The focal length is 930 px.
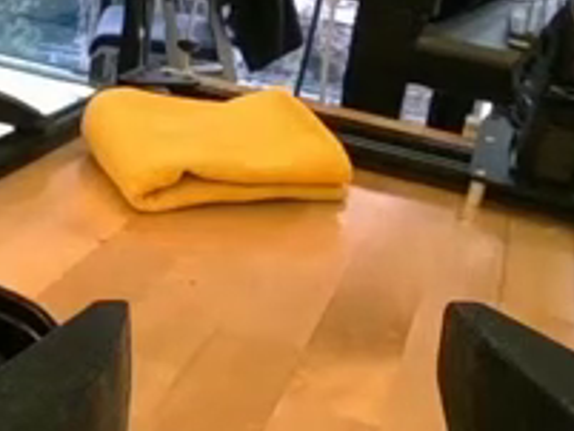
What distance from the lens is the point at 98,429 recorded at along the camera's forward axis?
8.6 centimetres

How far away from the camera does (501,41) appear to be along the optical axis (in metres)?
1.109

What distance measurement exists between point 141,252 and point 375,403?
7.09 inches

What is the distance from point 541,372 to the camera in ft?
0.286

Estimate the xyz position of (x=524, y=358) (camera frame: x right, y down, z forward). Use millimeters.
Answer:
(22, 14, 91)

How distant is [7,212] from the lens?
570 millimetres

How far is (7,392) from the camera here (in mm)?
78

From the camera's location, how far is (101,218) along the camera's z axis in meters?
0.588

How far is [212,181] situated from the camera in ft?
2.091

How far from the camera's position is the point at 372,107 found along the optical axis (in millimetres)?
1166

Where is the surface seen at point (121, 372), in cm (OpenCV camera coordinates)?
(-1.7, 1.6, 9.5)

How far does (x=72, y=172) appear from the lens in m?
0.655

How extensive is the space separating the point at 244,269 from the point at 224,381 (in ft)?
0.410

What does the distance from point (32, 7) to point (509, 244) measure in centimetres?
288.8

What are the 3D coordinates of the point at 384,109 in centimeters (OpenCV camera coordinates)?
(11.7, -13.2, 116.1)
